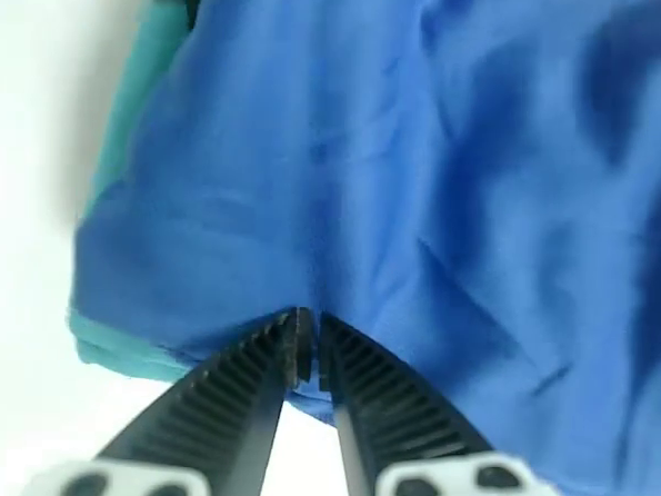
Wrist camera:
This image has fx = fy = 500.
(1) From this vantage point, how far off is pixel (256, 221)? Answer in cm. No need to be exact. Answer in a sentence.
Solution: In camera coordinates, pixel (256, 221) has a depth of 12 cm.
(2) Can you see whether pixel (107, 211) or pixel (23, 102) is farther from the camera? Answer in a sentence.
Solution: In this photo, of pixel (107, 211) and pixel (23, 102), the more distant one is pixel (23, 102).
(3) Measure how much further back pixel (58, 321) is relative to pixel (390, 372). Answer in cm. No need to be exact. Answer in a sentence.
Solution: From the camera, pixel (58, 321) is more distant than pixel (390, 372) by 8 cm.
(4) Pixel (183, 253) to pixel (107, 211), how far? Answer in cm. No need to be exact. Answer in a sentence.
Solution: Going straight from pixel (183, 253) to pixel (107, 211) covers 2 cm.
(5) What's the distance to pixel (68, 417) from the camera position? Answer in cm. No need to be exact. Answer in a sentence.
Solution: Pixel (68, 417) sits 19 cm from the camera.
(6) Please report the distance between the lens and pixel (183, 253). Answer in cm. No need to be exact. Answer in a sentence.
Solution: Pixel (183, 253) appears at a camera distance of 12 cm.
(7) Distance between pixel (58, 321) and pixel (68, 417) please
Answer in cm. No need to be exact. Answer in a sentence.
Solution: A straight line from pixel (58, 321) to pixel (68, 417) would be 4 cm long.
